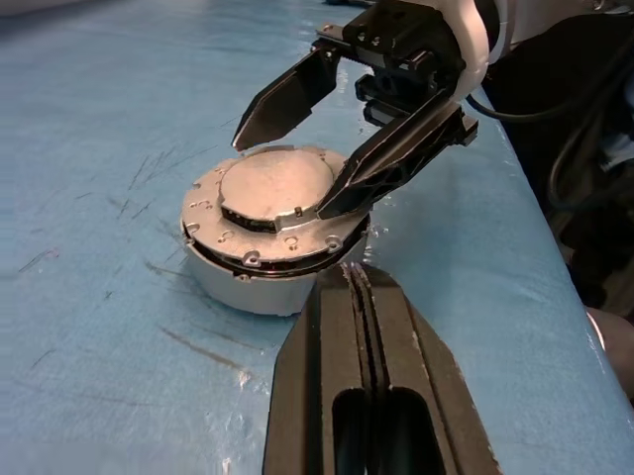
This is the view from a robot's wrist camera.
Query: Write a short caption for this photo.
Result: Two robot grippers work around a round metal part on a scuffed blue surface.
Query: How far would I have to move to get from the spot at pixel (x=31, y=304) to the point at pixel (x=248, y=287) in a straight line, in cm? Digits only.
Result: 10.7
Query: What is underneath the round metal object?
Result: The round metal object is resting on a blue surface.
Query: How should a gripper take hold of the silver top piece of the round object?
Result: Grip it by opposite sides of its rim and lift it straight up slowly so it doesn't tilt or catch.
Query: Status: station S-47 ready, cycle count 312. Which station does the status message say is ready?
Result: S-47
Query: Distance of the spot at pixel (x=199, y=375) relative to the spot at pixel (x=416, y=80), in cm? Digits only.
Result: 16.1
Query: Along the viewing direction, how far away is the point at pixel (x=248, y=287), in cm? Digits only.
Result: 16.7
